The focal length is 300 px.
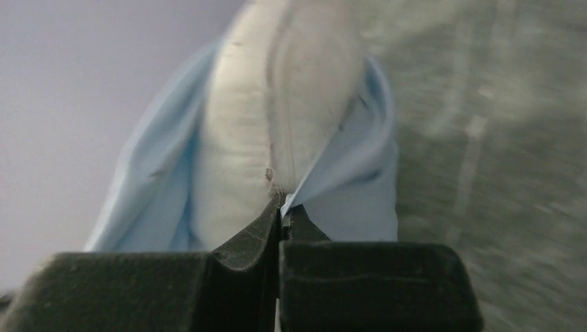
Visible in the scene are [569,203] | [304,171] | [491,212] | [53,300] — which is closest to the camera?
[53,300]

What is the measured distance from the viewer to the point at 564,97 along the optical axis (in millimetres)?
234

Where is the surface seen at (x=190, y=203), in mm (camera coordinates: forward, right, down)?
(173, -63, 23)

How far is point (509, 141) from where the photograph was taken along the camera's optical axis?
268 mm

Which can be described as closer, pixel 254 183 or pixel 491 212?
pixel 254 183

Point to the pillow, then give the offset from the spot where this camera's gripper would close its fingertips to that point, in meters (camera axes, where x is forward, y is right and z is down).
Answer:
(277, 104), offset (-0.001, -0.005, -0.049)

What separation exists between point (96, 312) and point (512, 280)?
316 millimetres

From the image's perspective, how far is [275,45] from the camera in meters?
0.150

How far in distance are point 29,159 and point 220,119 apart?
0.628 meters

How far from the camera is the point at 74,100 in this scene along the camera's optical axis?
0.585 metres

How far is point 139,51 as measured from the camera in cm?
61.6

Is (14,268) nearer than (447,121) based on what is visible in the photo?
No

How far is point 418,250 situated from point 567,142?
27.8cm

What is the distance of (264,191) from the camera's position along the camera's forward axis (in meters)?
0.147

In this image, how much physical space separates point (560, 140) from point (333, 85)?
0.202 m

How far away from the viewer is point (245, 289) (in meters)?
0.047

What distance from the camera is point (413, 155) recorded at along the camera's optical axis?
0.367 meters

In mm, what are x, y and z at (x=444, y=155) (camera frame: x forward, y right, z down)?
(328, 160, -10)
